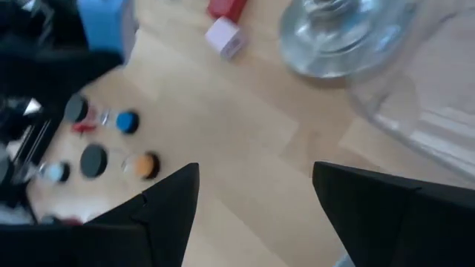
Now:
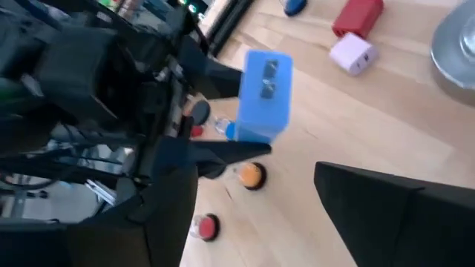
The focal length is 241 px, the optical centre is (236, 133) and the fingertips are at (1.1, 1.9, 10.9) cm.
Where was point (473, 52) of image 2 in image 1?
[305, 40]
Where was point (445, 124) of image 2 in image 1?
[295, 105]
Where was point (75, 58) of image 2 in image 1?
out of view
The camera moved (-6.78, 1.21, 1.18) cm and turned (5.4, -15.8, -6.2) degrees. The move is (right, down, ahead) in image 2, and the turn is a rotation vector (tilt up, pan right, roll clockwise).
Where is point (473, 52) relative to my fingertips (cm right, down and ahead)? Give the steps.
Match in image 1: (305, 40)
Lens distortion: small
With the camera's turn undone = (305, 40) rotated by (-5.4, 15.8, 6.2) degrees = (391, 67)
Disparity in x = 391 - 473 = -82 px
Pixels from centre = 391 - 236 = 155 px
Depth = (focal length × move right - pixels from centre × move ahead) / disparity = (241 × (-6.78) - 155 × 1.18) / (-82) = (-1633.98 - 182.9) / (-82) = -1816.88 / (-82) = 22.2 cm
Right of the camera ≈ 22.0 cm
Down from the camera ≈ -7.5 cm
From the fingertips = (right, down, depth) - fingertips = (22.0, -7.5, 22.2) - (1.1, 1.9, 10.9) = (20.9, -9.4, 11.3) cm
Would the fingertips close on that exact spot? no
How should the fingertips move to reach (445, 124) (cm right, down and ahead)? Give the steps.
Match in image 1: (295, 105)
Lens distortion: small
With the camera's turn undone = (295, 105) rotated by (-5.4, 15.8, 6.2) degrees = (374, 137)
Disparity in x = 374 - 445 = -71 px
Pixels from centre = 374 - 236 = 138 px
Depth = (focal length × move right - pixels from centre × move ahead) / disparity = (241 × (-6.78) - 138 × 1.18) / (-71) = (-1633.98 - 162.84) / (-71) = -1796.82 / (-71) = 25.3 cm
Right of the camera ≈ 22.2 cm
Down from the camera ≈ -0.9 cm
From the fingertips = (right, down, depth) - fingertips = (22.2, -0.9, 25.3) - (1.1, 1.9, 10.9) = (21.1, -2.8, 14.4) cm
Would the fingertips close on that exact spot? no
